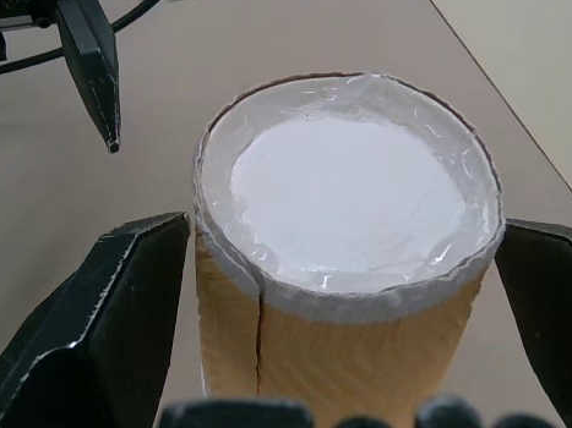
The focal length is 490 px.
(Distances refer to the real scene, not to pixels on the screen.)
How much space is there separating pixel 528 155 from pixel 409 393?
0.300 metres

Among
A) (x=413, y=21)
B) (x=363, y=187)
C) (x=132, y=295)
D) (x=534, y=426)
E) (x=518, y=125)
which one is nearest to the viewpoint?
(x=534, y=426)

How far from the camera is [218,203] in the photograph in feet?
0.276

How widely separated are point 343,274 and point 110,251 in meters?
0.035

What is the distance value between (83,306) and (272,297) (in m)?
0.026

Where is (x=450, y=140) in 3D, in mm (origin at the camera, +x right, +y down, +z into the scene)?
(33, -15, 97)

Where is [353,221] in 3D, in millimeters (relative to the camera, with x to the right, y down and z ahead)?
(12, 1, 84)

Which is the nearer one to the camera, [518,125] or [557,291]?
[557,291]

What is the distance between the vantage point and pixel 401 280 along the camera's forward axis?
73 millimetres

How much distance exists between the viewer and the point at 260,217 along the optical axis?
0.082 m

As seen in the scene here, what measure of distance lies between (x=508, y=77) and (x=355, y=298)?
394 millimetres

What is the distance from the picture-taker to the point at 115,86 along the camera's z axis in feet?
0.490

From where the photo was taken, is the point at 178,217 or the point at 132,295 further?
the point at 178,217

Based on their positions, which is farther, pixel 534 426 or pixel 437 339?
pixel 437 339

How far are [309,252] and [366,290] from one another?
0.037 ft

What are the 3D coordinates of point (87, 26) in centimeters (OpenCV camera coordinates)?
(-6.2, -5.9, 15.1)

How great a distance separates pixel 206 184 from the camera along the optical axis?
0.088 m

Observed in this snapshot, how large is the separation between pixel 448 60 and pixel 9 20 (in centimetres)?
34.5

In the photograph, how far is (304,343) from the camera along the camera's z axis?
3.08 inches

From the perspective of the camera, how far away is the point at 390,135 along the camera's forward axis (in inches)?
3.89

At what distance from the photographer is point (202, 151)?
0.095 m

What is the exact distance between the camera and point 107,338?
6.2 cm

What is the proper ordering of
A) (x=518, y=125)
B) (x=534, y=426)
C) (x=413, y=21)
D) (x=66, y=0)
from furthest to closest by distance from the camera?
(x=413, y=21)
(x=518, y=125)
(x=66, y=0)
(x=534, y=426)
